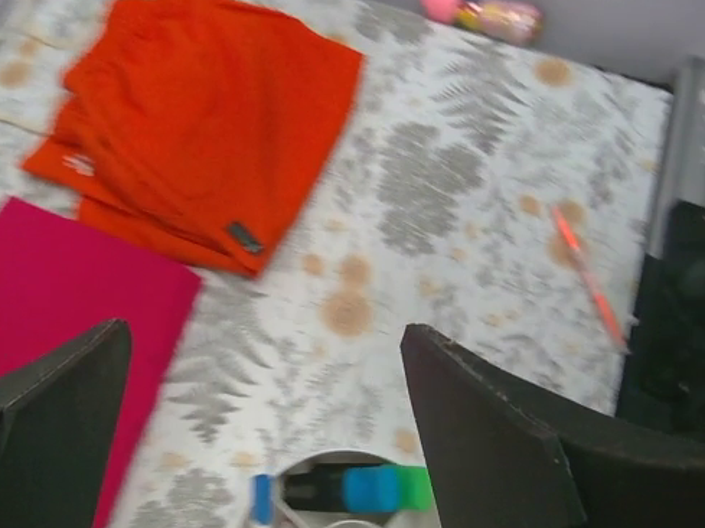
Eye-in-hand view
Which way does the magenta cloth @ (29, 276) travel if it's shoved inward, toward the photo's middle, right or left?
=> right
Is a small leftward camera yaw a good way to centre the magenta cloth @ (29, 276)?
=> yes
